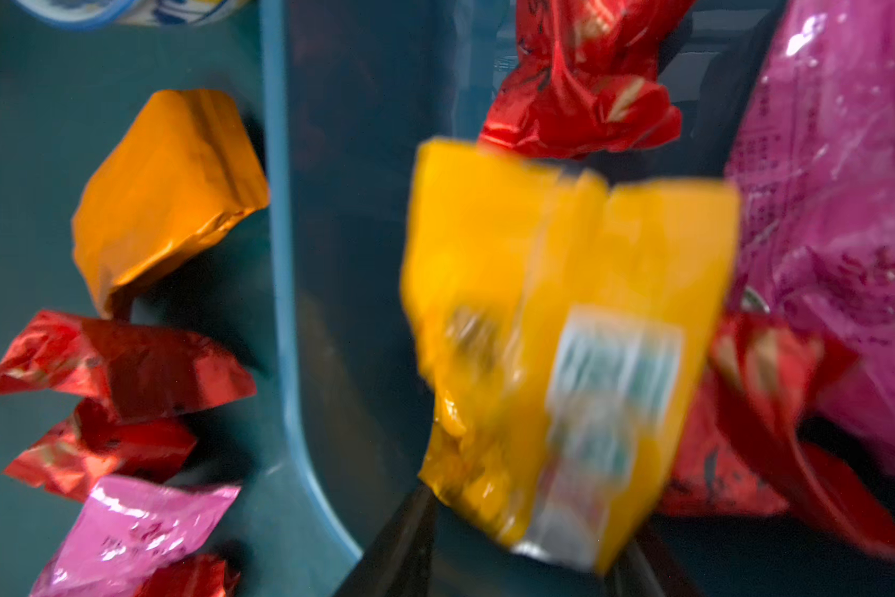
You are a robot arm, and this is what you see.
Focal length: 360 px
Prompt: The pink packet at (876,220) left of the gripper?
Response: No

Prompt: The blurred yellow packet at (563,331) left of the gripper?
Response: No

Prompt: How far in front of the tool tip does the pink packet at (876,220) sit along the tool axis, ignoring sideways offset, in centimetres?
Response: 0.8

